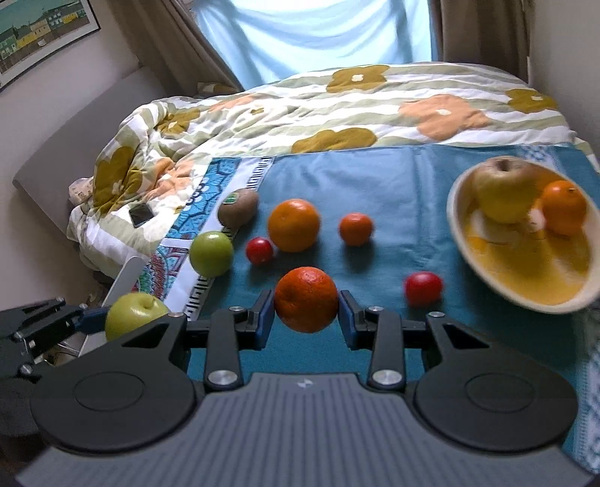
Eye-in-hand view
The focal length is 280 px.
Operator: Of the phone and the yellow apple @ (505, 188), is the phone the one that isn't nearer the camera?
Options: no | yes
Robot: yes
Operator: Which side of the kiwi would I tap, left or right as seen in the image, to move it closer to the phone?
Options: right | left
Robot: right
Operator: Suppose a cable pulls the kiwi and the phone toward the lens at the same speed. Does the kiwi arrive first?
Options: yes | no
Robot: yes
Operator: Reading the scene left to right like a line of text, which comes first, the kiwi or the yellow apple?
Options: the kiwi | the yellow apple
Robot: the kiwi
Operator: Suppose the kiwi and the yellow apple traded spots. Would the kiwi then be farther from the camera than the yellow apple?
Options: yes | no
Robot: no
Operator: A person stands opposite the camera, facing it. Is 'reach left from the yellow apple' the right advice for getting the phone?
Options: yes | no
Robot: no
